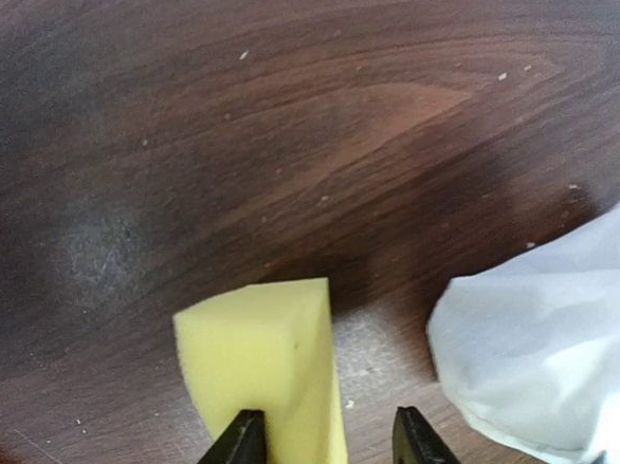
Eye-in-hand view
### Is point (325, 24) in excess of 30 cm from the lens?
no

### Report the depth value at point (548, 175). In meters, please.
0.16 m

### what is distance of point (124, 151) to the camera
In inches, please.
5 in

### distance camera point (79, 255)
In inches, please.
5 in

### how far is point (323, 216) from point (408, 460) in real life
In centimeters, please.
10 cm

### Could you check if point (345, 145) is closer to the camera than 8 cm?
no

